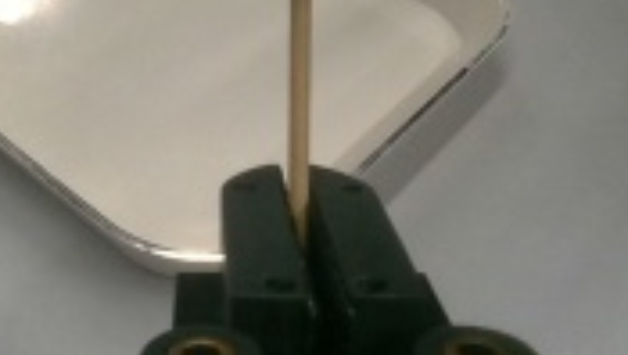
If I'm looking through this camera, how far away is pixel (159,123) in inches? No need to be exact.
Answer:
I'd say 8 inches.
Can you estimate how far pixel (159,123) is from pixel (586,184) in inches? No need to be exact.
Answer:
Approximately 5 inches.
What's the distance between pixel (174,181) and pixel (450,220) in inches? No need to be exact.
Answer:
Estimated: 3 inches.
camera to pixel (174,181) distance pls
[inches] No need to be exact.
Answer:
I'd say 7 inches.
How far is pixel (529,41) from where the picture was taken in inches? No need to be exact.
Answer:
The depth is 10 inches.
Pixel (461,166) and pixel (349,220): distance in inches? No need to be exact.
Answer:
5 inches
